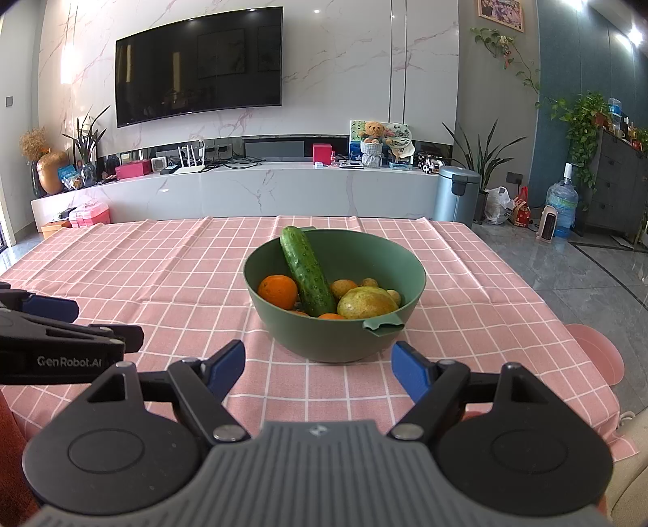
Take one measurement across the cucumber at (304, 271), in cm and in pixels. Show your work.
Physical size ≈ 3.4 cm
Edge pixels: (292, 277), (320, 265)
Size in the image = √((320 - 292)² + (277 - 265)²) = 30 px
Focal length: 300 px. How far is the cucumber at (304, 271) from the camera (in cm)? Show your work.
Depth = focal length · physical size / size in the image = 300 · 3.4 / 30 = 34.0 cm
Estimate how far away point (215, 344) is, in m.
0.323
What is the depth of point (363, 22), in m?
1.438
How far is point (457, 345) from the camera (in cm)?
32.6
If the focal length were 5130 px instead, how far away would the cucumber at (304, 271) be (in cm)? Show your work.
Depth = focal length · physical size / size in the image = 5130 · 3.4 / 30 = 581.4 cm
